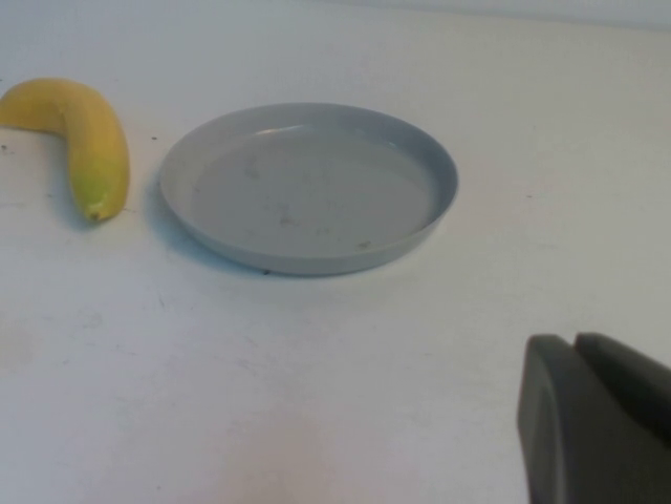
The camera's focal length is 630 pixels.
Taking point (436, 183) as the closer one, how much farther is point (563, 72)? I need it in cm. Just the number. -> 18.0
What's the distance from my viewpoint to point (583, 174)? I need it in cm. Just the number. -> 46.3
Which is closer to where the photo was taken from, point (118, 456) or the grey plate at pixel (308, 183)? -> point (118, 456)
How far is it from the grey plate at pixel (308, 183) over to point (247, 104)? I need it in cm. Just the number. -> 13.8
How far is point (93, 151) from where the picture was taken? I need it in cm. Just the number. -> 39.1
